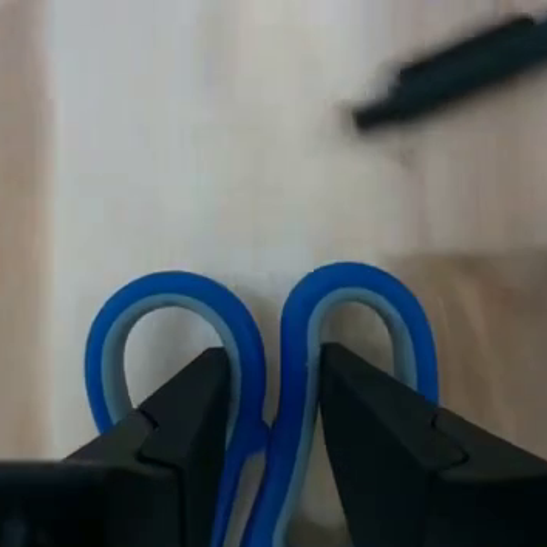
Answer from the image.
So in this frame, is the gripper off to the left or the right of the blue scissors at x=342, y=283?

Left.

Should the gripper move down or up in the image if it needs to back off from the blue scissors at x=342, y=283?

Down.

